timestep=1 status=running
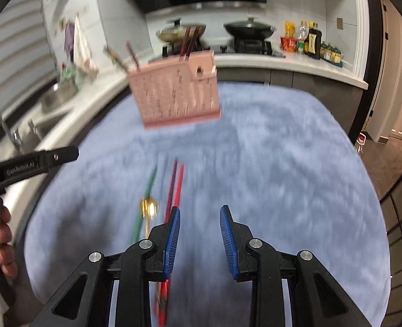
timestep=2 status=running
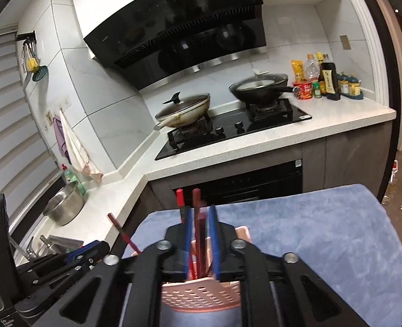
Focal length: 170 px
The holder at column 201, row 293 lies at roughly 18.1 centimeters from the camera.
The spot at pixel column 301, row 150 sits 59.6 centimeters from the camera.
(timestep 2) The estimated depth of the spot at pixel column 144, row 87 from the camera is 102.6 centimeters.
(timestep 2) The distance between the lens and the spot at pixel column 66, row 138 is 64.8 centimeters.
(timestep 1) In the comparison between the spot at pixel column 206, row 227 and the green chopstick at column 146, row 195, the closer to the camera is the spot at pixel column 206, row 227.
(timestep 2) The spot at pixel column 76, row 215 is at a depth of 62.9 centimeters.
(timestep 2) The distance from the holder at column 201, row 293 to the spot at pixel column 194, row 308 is 9.5 centimeters.
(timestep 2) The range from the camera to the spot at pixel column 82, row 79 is 60.3 centimeters.
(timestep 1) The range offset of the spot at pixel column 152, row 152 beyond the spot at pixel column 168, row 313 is 18.8 centimeters.
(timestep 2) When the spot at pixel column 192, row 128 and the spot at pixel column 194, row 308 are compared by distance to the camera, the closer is the spot at pixel column 194, row 308.
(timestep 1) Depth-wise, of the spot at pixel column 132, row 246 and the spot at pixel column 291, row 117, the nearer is the spot at pixel column 132, row 246.
